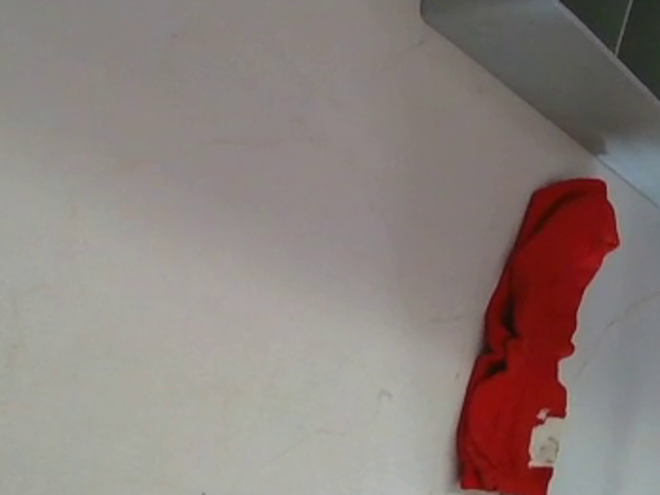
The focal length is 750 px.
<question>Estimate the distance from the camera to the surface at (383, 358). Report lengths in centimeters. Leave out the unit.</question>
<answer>39.3</answer>
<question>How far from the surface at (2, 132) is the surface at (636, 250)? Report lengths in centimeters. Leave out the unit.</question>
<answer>45.1</answer>
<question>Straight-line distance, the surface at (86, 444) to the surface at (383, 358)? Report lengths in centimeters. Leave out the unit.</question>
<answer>16.1</answer>
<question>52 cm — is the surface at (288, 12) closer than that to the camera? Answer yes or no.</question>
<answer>yes</answer>
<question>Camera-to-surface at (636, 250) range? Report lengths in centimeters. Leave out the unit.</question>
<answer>55.2</answer>
